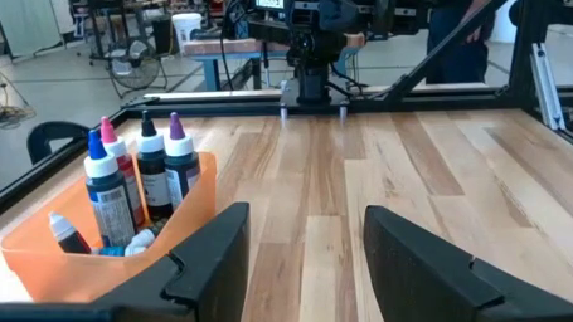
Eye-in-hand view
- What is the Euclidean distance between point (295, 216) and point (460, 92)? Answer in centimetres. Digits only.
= 50.0
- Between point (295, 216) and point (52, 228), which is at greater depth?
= point (295, 216)
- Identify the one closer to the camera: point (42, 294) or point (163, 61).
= point (42, 294)
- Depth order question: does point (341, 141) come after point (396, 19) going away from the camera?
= yep
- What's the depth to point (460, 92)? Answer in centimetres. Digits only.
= 77.5
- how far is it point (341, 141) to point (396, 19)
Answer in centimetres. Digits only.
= 19.0
